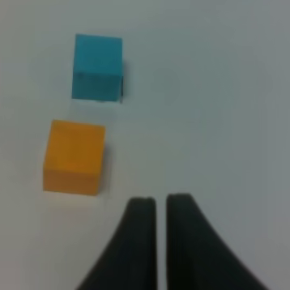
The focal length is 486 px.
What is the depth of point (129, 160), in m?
0.40
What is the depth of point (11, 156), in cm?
38.4
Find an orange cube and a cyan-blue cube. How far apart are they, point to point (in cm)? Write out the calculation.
Orange cube: at (74, 157), depth ≈ 34.9 cm
Cyan-blue cube: at (97, 66), depth ≈ 39.6 cm
Difference in the image plane ≈ 7.0 cm
Depth difference = 39.6 - 34.9 = 4.7 cm
Total distance = √(difference in the image plane² + depth difference²) = √(7.0² + 4.7²) = 8.4 cm
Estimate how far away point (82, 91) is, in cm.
41.4
